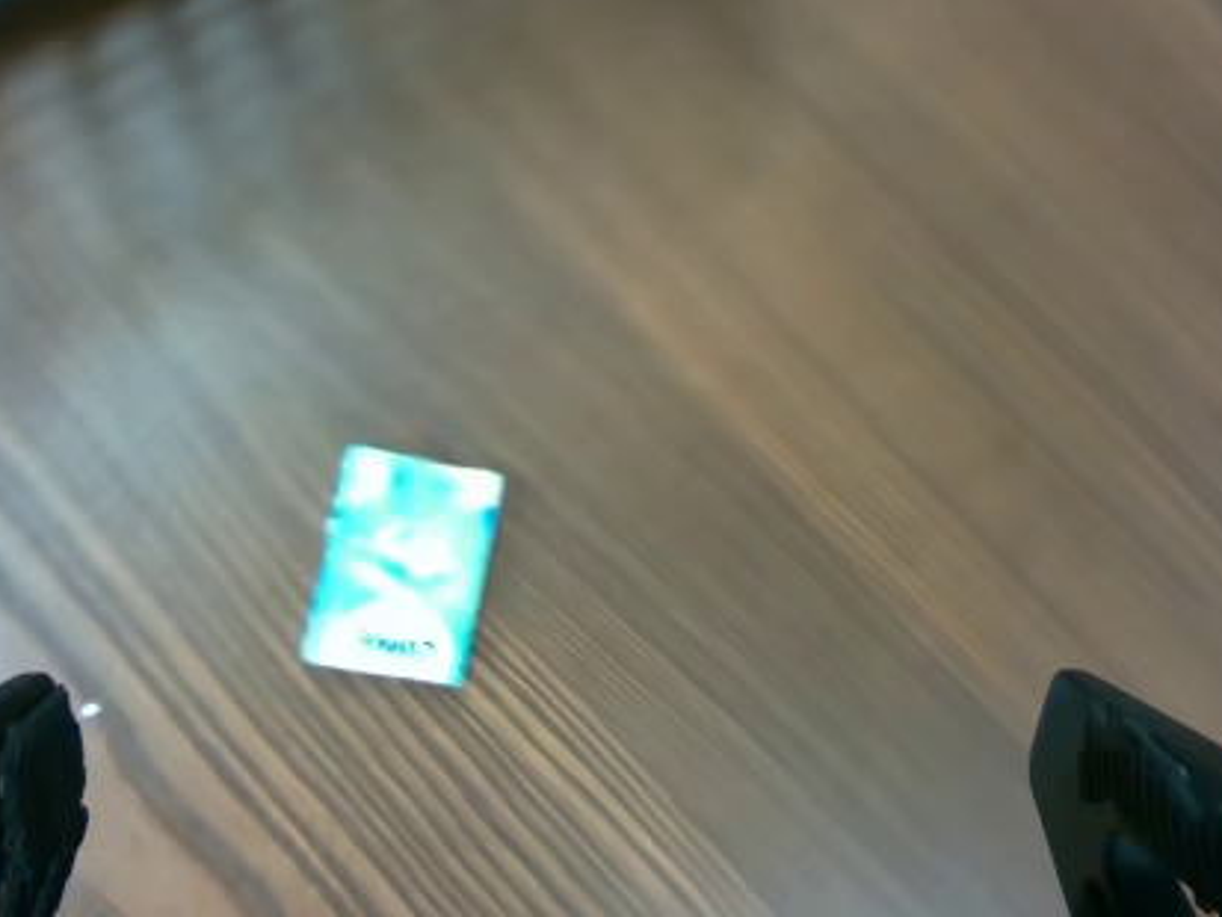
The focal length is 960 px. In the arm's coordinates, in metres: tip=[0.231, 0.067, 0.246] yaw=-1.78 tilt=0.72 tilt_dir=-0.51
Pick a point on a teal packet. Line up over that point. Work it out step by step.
Teal packet: at (400, 563)
Going straight down, the gripper lands at: (374, 639)
Offset right in the picture ≈ 0.007 m
Offset up in the picture ≈ 0.025 m
Picture right, in the arm's axes = (cos(yaw), sin(yaw)) = (cos(-1.78), sin(-1.78)) = (-0.208, -0.978)
Picture up, in the arm's axes = (-sin(yaw), cos(yaw)) = (0.978, -0.208)
Move = offset right × picture right + offset up × picture up = 0.007 × (-0.208, -0.978) + 0.025 × (0.978, -0.208) = (0.023, -0.012) m
Target = tip + move = (0.231, 0.067) + (0.023, -0.012) = (0.254, 0.055) m
Distance to move = √(0.023² + (-0.012)²) = 0.026 m
Lined up before the move (within 0.02 m)? 0.026 ≥ 0.02, so no
